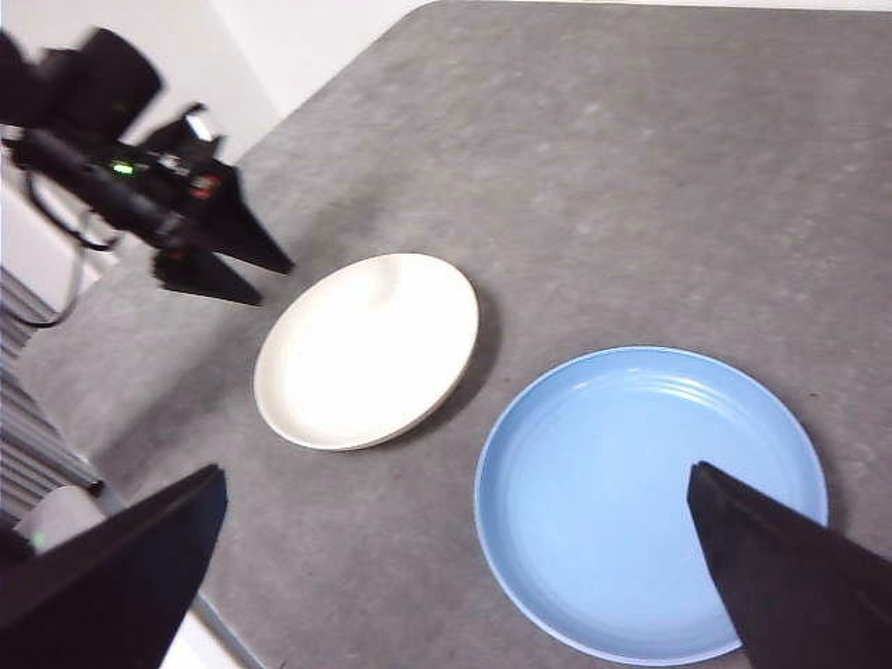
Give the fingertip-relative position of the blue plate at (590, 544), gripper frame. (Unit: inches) Right: 3.1 inches, down: 7.3 inches, forward: 8.0 inches.
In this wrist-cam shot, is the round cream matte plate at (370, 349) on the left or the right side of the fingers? Left.
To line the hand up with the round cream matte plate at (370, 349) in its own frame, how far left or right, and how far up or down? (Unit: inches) Left: 3.0 inches, down: 5.5 inches.
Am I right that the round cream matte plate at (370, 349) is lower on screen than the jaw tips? No.
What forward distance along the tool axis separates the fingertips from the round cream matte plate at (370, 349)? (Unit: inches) 15.7 inches.
